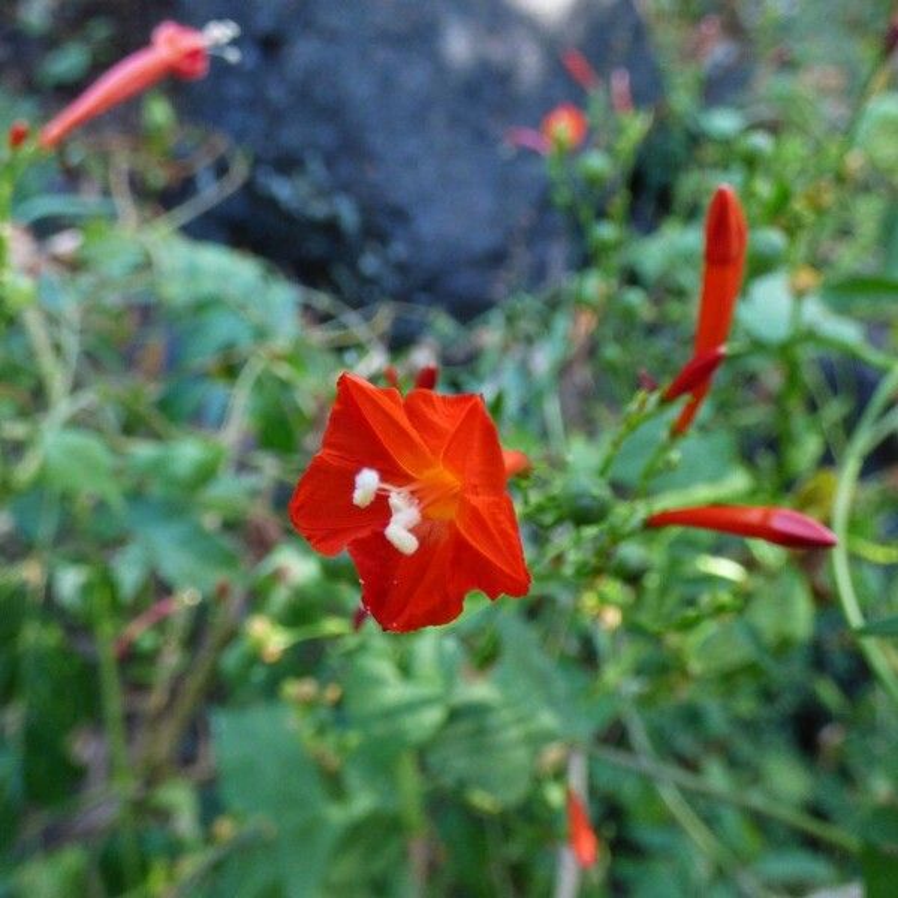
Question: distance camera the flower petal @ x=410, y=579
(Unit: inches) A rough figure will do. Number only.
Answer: 5

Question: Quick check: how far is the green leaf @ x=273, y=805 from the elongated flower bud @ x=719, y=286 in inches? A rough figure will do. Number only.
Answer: 3

